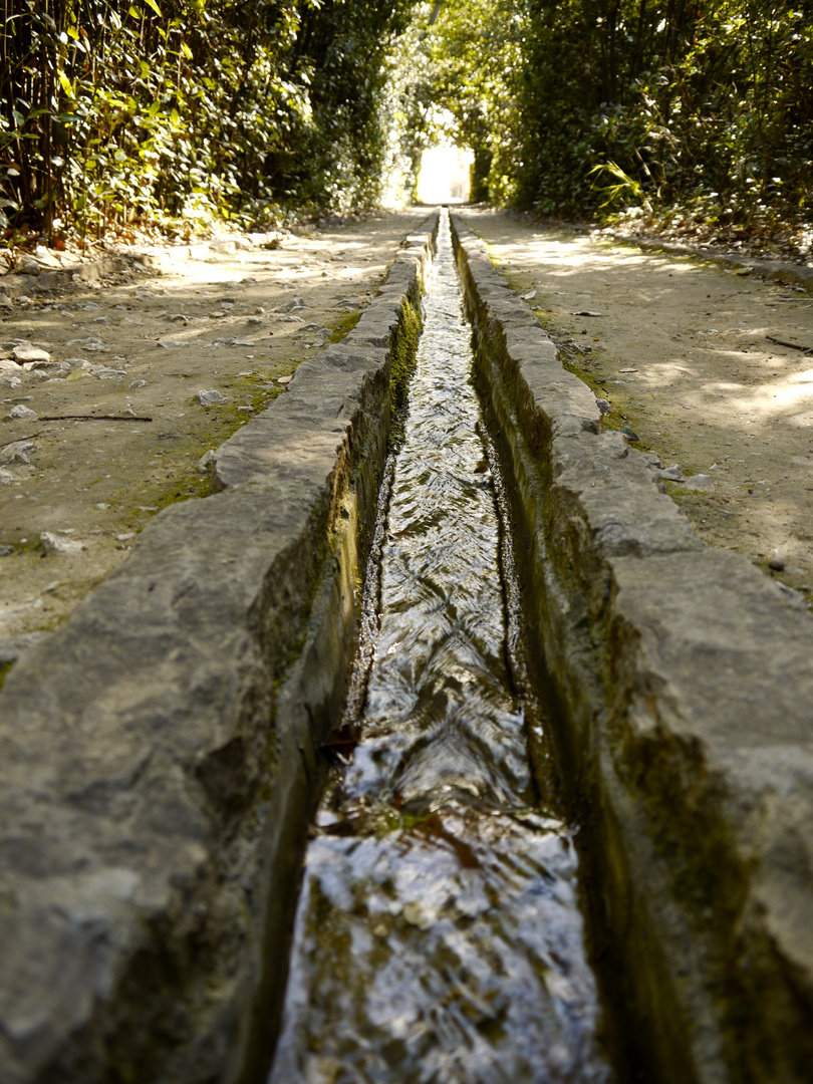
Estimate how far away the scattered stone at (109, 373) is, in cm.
318.6
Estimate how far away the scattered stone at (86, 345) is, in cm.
359.0
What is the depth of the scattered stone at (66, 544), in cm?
177.1
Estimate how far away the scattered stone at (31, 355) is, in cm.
327.1
